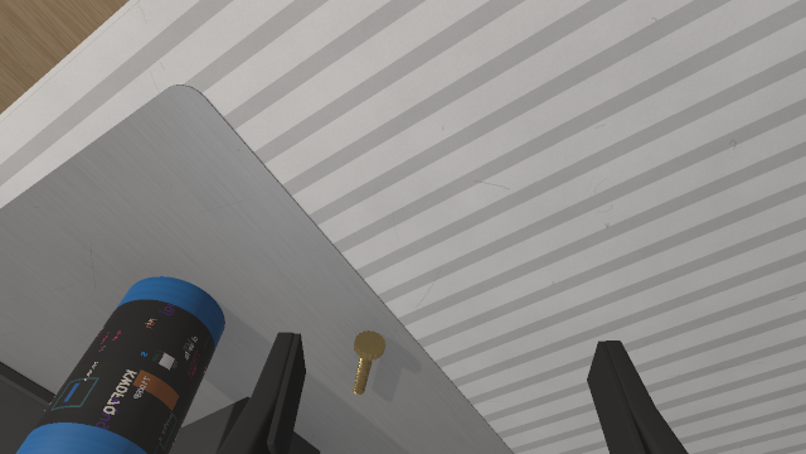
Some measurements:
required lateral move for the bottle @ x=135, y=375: Left
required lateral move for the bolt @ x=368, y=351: Left
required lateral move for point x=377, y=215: Left
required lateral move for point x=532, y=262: Right
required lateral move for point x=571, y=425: Right
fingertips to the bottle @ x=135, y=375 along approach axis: 34 mm
